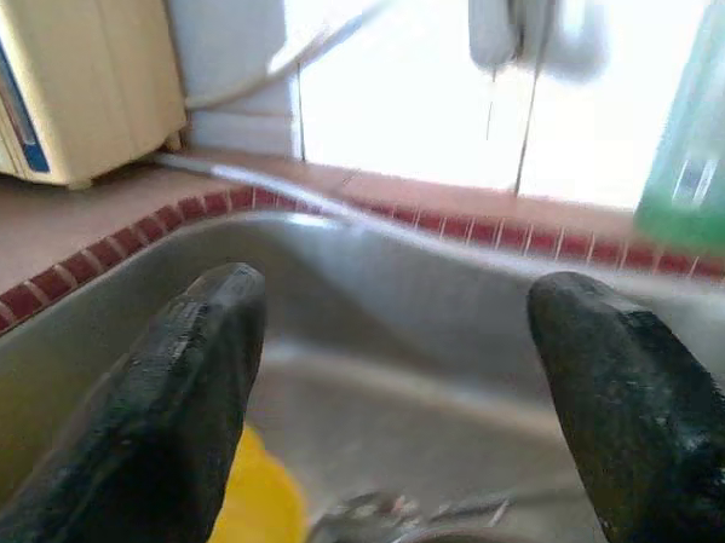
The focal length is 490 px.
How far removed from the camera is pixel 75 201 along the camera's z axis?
0.36m

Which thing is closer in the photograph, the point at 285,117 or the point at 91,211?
the point at 91,211

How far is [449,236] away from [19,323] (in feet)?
0.85

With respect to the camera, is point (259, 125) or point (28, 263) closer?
point (28, 263)

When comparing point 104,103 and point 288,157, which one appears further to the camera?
point 288,157

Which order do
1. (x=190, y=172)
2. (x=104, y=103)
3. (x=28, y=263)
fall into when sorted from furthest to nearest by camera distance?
(x=190, y=172), (x=104, y=103), (x=28, y=263)

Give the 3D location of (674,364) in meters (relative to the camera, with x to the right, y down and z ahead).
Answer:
(0.043, 0.013, 0.066)

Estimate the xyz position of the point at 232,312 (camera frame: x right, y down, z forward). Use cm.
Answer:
(-2.1, 0.7, 7.9)

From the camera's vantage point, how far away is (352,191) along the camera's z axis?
0.38 meters

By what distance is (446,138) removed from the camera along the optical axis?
38.7cm

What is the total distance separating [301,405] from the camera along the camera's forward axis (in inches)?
15.08

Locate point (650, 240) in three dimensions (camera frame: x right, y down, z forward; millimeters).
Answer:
(185, -20, 311)

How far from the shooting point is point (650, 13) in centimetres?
30.5

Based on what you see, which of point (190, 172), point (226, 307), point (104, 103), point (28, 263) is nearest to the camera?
point (226, 307)

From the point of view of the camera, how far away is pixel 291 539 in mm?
255

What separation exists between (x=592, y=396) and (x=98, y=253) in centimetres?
30.9

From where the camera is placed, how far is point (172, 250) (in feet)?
1.14

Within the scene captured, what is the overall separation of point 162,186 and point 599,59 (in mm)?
337

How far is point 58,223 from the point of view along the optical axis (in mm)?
335

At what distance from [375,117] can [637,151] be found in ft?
0.65

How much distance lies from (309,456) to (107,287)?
0.591 feet

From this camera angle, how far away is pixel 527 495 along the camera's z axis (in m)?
0.32

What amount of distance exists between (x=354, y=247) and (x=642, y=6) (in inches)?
9.55
